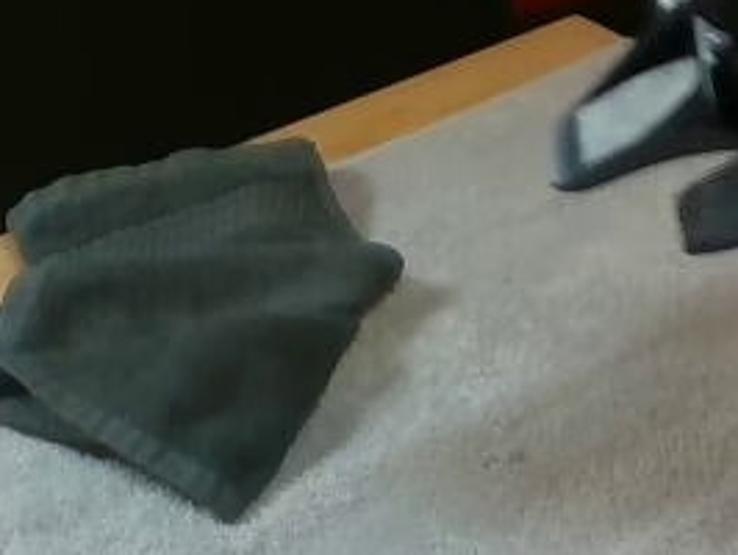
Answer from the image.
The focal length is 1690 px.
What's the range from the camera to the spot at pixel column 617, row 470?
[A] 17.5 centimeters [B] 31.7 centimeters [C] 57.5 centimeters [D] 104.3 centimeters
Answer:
C
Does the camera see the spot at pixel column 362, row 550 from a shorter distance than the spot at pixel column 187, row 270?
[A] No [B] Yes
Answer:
B
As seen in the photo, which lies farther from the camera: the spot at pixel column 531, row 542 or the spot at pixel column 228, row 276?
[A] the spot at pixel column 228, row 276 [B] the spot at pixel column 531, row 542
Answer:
A
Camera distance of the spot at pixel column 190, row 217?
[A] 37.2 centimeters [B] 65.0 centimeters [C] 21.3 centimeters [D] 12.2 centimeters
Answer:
B
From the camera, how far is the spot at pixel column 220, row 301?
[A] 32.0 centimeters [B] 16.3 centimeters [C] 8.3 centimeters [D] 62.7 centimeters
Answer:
D
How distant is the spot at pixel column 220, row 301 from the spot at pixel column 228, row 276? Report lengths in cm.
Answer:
1.4 centimeters
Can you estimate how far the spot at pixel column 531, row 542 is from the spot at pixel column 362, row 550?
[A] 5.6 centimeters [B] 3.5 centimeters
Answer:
A
